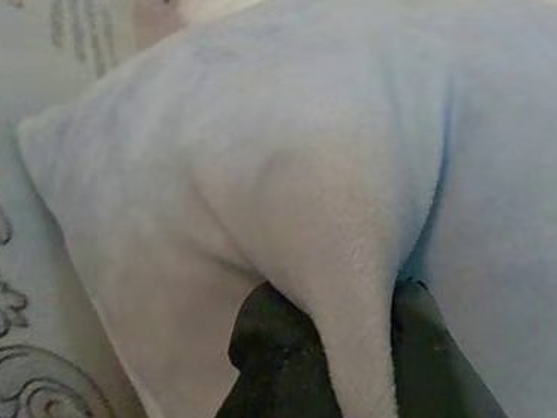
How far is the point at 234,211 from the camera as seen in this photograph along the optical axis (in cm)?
9.8

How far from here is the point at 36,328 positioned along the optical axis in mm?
182

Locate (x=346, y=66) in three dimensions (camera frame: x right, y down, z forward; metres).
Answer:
(0.013, -0.026, 0.115)

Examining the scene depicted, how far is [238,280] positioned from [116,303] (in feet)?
0.216

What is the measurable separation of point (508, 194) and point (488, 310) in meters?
0.022

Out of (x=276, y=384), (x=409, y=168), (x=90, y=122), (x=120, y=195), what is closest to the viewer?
(x=276, y=384)

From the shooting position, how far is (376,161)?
8.7 cm

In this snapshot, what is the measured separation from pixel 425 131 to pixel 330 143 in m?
0.026

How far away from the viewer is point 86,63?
1.210 feet

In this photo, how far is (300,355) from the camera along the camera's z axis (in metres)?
0.069

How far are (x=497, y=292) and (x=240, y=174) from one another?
0.048 metres

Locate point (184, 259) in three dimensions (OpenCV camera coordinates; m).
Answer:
(-0.018, 0.010, 0.121)

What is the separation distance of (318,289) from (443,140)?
0.048 meters

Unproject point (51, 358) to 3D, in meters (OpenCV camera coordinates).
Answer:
(-0.066, 0.044, 0.178)

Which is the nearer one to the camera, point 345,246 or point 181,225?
point 345,246

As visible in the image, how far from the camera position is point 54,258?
0.213 metres

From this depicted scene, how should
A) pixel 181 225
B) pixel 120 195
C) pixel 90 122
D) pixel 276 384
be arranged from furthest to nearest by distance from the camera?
pixel 90 122 > pixel 120 195 > pixel 181 225 > pixel 276 384

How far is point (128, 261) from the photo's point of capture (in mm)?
150

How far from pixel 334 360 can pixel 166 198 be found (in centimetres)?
6.9

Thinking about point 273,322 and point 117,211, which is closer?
point 273,322

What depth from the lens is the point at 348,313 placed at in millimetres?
70

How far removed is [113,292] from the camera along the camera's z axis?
0.161m
